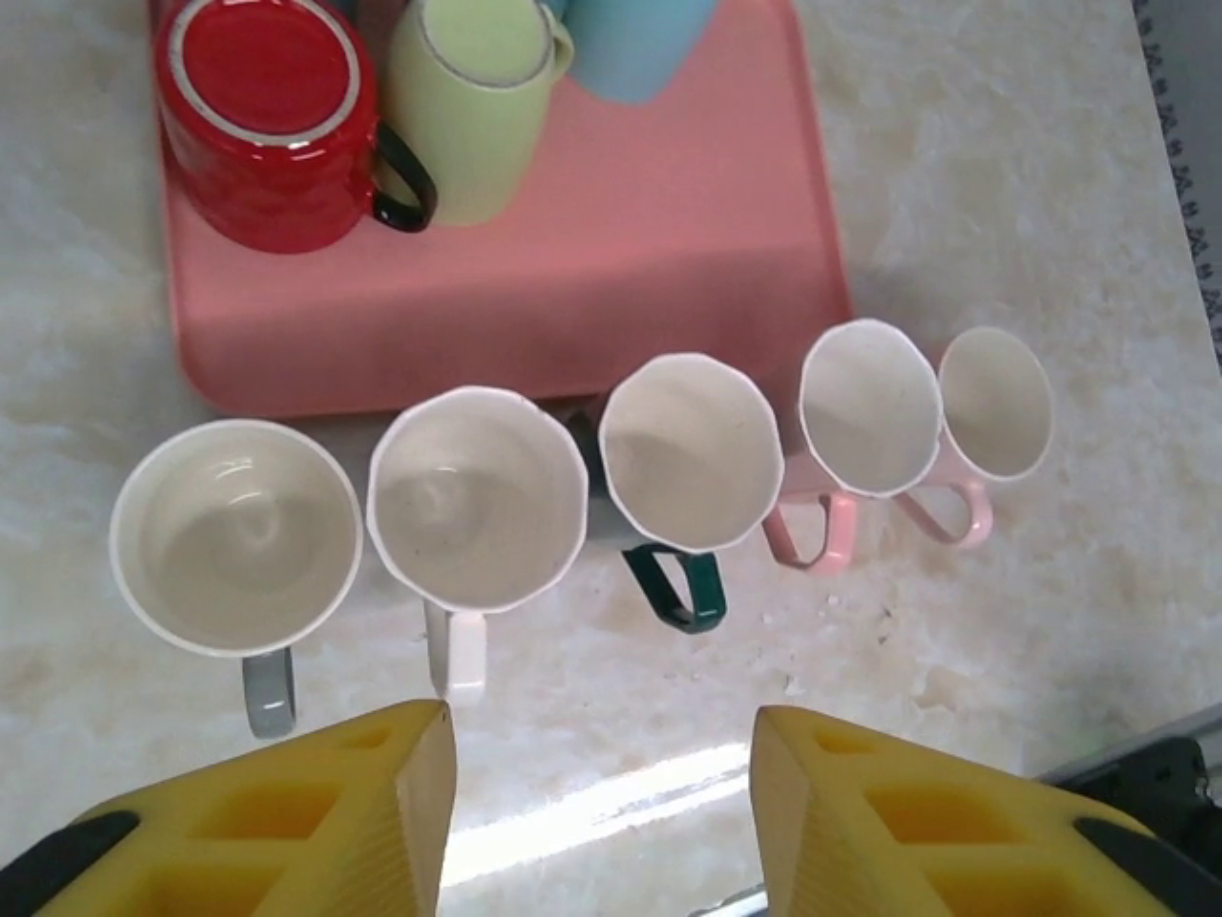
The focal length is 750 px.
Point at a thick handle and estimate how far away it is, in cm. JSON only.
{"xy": [405, 218], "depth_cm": 37.4}
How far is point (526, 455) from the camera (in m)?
0.32
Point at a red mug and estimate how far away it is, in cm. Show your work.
Pixel: (277, 134)
Edges: (168, 139), (375, 104)
Apparent span = sqrt((375 - 168)**2 + (139 - 104)**2) = 210 px
Actual span ~ 8.4 cm
Depth = focal length * actual span / apparent span = 750 * 8.4 / 210 = 30.0 cm
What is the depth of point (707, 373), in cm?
32.2
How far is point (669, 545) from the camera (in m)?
0.30
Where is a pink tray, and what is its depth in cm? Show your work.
Pixel: (669, 224)
Edges: (172, 303), (828, 187)
Apparent span = sqrt((828 - 172)**2 + (303 - 187)**2) = 666 px
Actual span ~ 38.8 cm
Depth = focal length * actual span / apparent span = 750 * 38.8 / 666 = 43.7 cm
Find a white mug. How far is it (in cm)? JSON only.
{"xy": [478, 478], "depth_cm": 37.8}
